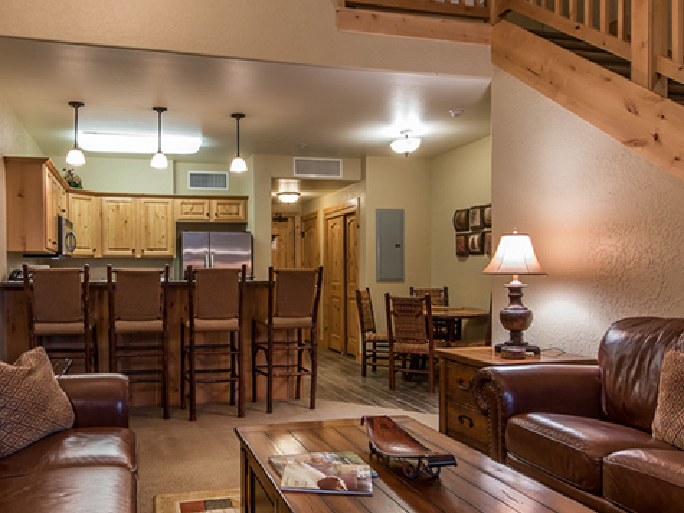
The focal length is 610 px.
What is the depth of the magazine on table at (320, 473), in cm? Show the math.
Endpoints: (271, 469), (372, 473)
Physical size ≈ 31.0 cm
Size in the image = √((372 − 271)² + (473 − 469)²) = 101 px
Depth = focal length × physical size ÷ size in the image = 610 × 31.0 ÷ 101 = 187.2 cm
